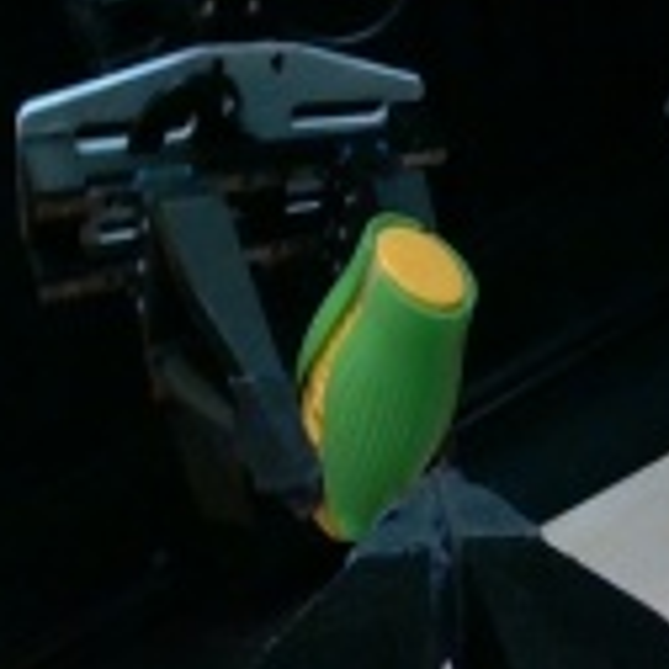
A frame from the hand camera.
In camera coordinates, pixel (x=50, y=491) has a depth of 74 cm.
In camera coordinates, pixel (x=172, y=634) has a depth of 56 cm.
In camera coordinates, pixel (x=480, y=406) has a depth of 56 cm.
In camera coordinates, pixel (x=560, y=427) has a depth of 53 cm.
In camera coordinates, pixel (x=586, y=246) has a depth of 67 cm.
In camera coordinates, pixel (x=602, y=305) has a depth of 57 cm.
